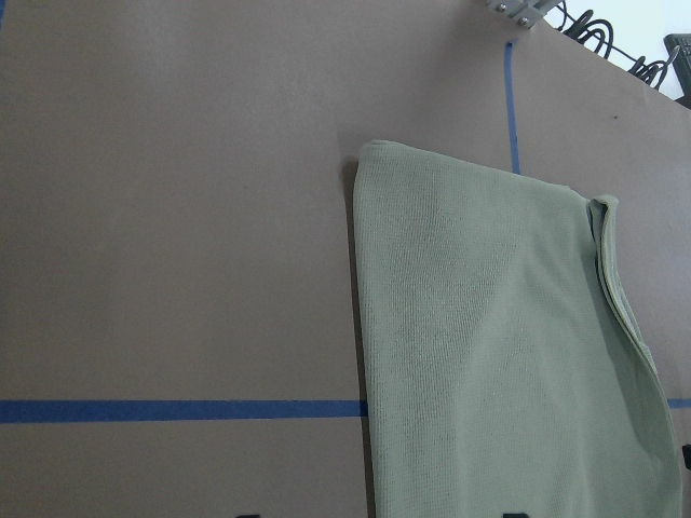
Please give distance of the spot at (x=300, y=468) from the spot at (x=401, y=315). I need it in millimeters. approx 120mm
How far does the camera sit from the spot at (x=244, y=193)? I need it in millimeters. It's roughly 306mm from the lens.
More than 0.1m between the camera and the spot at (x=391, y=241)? Yes
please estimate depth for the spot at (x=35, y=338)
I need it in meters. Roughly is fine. About 0.23m.
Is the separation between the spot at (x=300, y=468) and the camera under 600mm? Yes
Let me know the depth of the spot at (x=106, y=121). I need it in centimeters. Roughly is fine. 27cm or so.
